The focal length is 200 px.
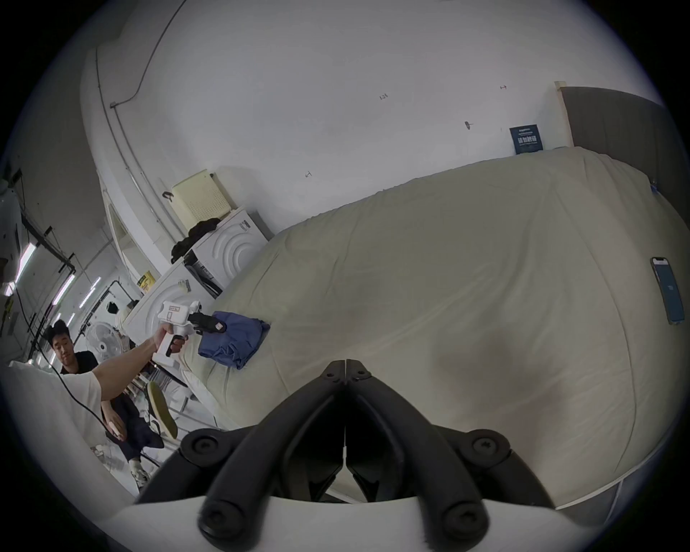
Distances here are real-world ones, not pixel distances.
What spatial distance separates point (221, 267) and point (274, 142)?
2.988 ft

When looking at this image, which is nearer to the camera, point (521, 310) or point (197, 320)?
point (521, 310)

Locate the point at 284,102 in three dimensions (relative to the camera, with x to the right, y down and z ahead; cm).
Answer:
(-36.6, -105.0, 90.3)

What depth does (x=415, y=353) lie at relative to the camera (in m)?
0.282

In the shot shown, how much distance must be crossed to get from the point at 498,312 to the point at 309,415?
30.8 centimetres

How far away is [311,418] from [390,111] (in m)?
1.189

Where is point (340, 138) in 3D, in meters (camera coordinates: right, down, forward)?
(-0.030, -0.787, 0.992)

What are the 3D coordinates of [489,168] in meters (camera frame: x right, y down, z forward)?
(0.598, -0.447, 0.629)

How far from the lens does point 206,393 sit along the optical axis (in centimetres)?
47.4

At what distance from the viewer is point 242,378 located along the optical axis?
42.9cm

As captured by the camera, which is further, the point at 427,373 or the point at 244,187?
the point at 244,187

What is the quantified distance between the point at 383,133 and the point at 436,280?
0.934 meters

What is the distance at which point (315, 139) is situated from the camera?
1.037m

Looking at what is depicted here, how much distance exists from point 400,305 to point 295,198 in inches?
50.03

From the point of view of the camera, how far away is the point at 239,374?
44.5 centimetres

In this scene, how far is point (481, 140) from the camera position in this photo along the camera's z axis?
2.389 feet

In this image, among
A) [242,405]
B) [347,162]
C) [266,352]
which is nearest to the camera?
[242,405]

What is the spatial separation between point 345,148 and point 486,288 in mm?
1080

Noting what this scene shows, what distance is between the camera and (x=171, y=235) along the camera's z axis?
5.098 feet

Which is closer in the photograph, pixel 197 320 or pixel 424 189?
pixel 197 320

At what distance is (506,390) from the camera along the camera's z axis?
170mm

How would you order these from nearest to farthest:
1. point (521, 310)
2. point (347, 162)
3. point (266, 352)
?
1. point (521, 310)
2. point (266, 352)
3. point (347, 162)

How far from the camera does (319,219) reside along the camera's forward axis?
1157mm
